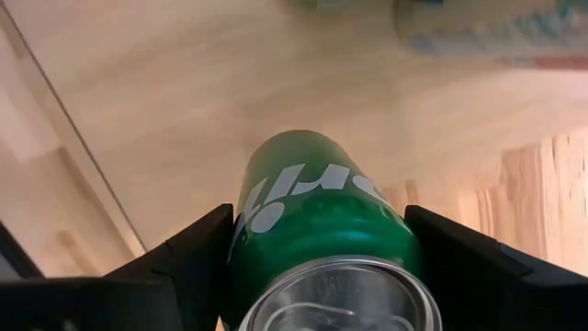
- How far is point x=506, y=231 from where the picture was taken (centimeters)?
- 28.7 centimeters
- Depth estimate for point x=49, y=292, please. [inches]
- 1.3 inches
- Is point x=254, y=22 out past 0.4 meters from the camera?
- no
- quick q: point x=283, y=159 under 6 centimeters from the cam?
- no
